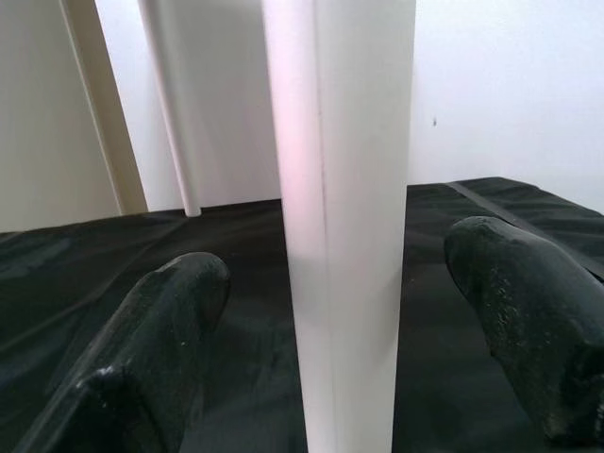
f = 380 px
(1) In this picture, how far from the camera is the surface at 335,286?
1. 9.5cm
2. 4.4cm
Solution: 1
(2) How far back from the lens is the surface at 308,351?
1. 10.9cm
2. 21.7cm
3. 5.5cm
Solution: 1
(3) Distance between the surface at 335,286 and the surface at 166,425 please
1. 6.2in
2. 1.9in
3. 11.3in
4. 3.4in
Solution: 2
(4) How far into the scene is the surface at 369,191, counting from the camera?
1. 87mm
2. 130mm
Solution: 1
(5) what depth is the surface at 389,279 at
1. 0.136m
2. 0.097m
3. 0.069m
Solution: 2
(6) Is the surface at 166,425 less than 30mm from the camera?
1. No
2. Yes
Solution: 1
